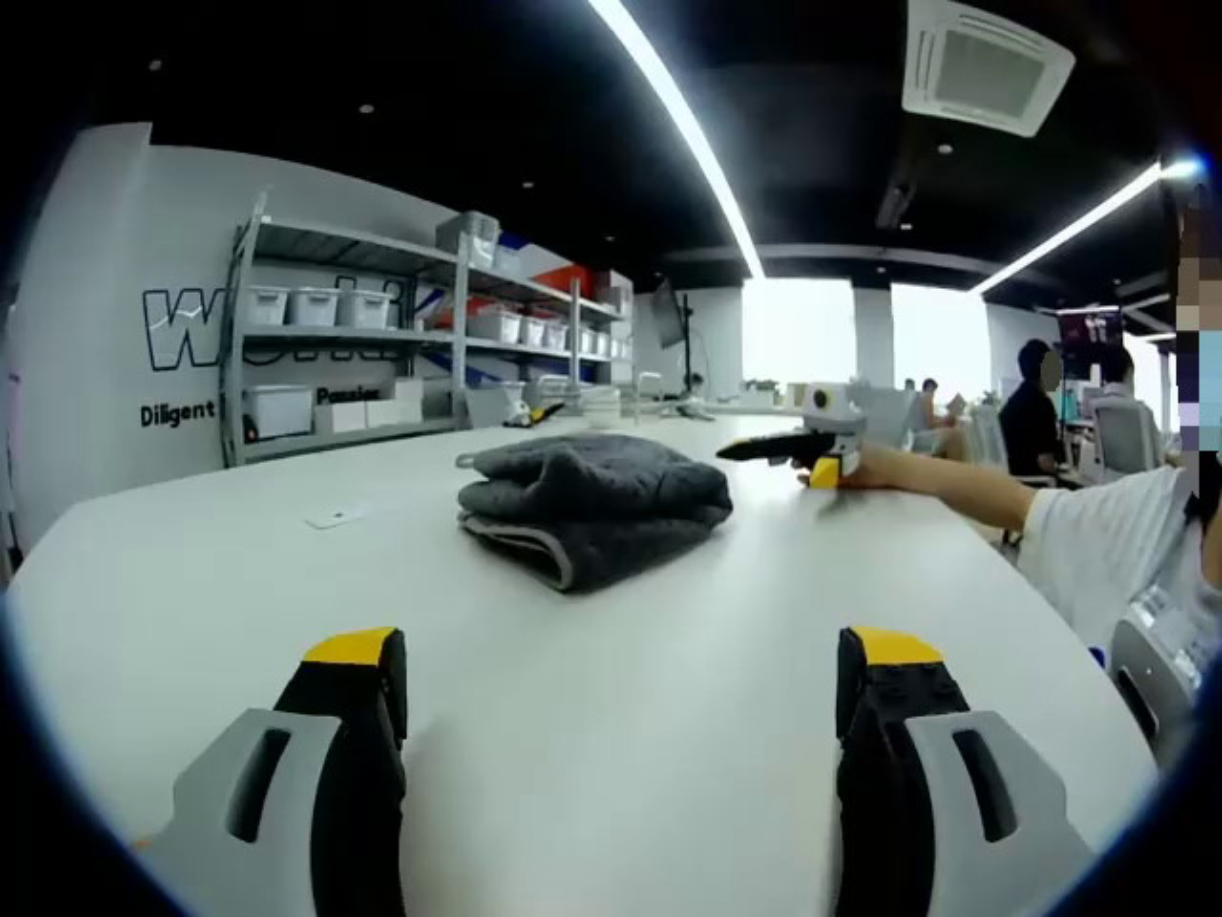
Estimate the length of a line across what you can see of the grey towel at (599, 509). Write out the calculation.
Real size ≈ 21.9 cm
Edge pixels: (462, 526), (729, 493)
Size in pixels = √((729 - 462)² + (526 - 493)²) = 269 px
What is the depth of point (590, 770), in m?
0.10
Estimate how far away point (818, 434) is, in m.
0.46
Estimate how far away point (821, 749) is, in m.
0.10
